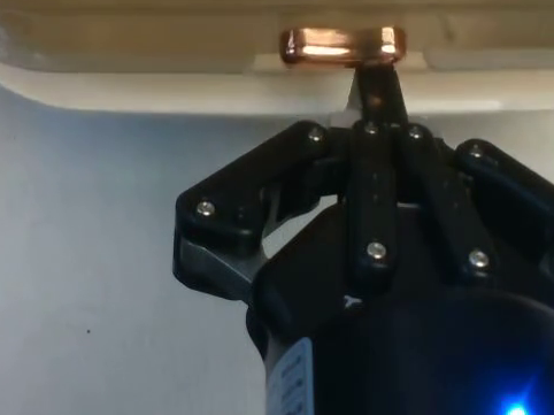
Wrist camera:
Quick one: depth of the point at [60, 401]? Somewhere near 48.3 cm.
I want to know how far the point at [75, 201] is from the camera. About 46.0 cm from the camera.
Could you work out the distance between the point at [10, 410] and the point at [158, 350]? It comes to 11.1 cm.
